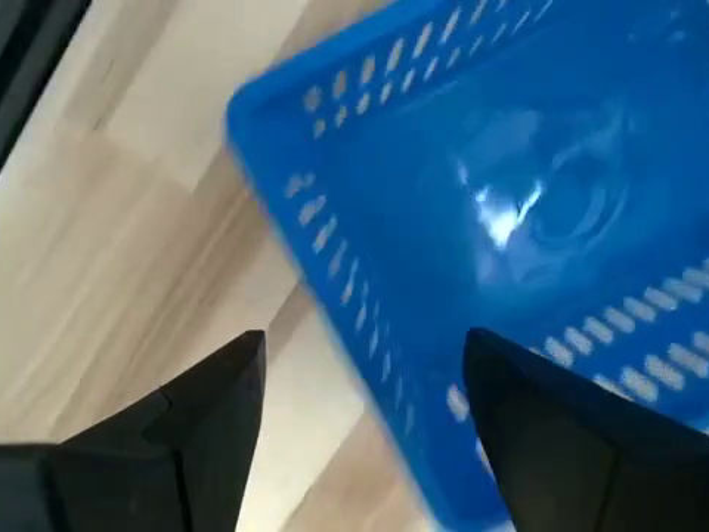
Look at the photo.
[request] Tell me how far into the scene the point at 398,186 sits, measured from the camera. Roughly is fine. Reply in plain English.
[reply] The depth is 16 cm.
[request] How far away does the point at 141,277 sit from the point where this was shot? Roughly is fine. Reply in plain English.
[reply] Depth: 15 cm.
[request] What depth does the camera see the point at 151,155 at? Roughly is fine. Reply in plain English.
[reply] The depth is 15 cm.
[request] What's the 3D distance the point at 216,203 to the point at 324,349? Roughly is fine. Reply in plain English.
[reply] About 6 cm apart.
[request] depth from camera for the point at 324,349
Roughly is fine. Reply in plain English.
[reply] Around 16 cm.
[request] How far from the camera would you say the point at 216,203 is? Roughly is fine. Reply in plain English.
[reply] Roughly 15 cm from the viewpoint.
[request] The point at 641,53 closer than 30 cm to the lens?
[reply] yes
